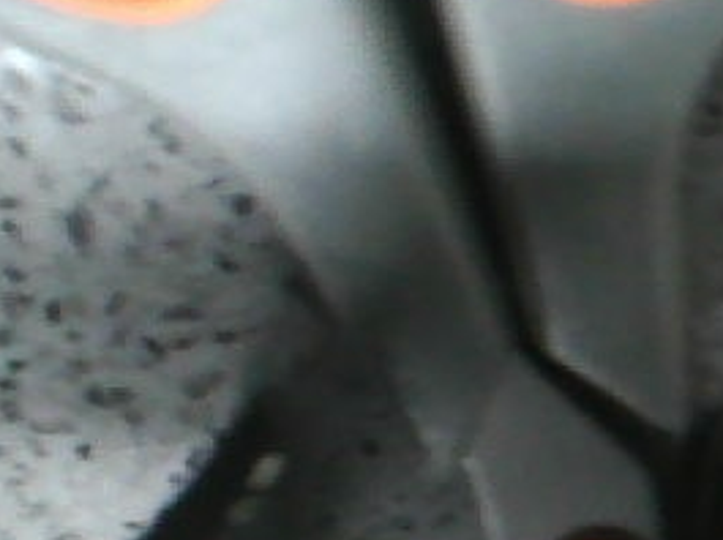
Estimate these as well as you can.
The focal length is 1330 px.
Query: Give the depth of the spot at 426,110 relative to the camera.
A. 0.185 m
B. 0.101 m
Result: B. 0.101 m
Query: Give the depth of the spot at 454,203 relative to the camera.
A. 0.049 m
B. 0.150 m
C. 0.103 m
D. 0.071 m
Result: C. 0.103 m
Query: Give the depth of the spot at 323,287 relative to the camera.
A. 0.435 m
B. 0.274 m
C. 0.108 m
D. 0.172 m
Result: C. 0.108 m
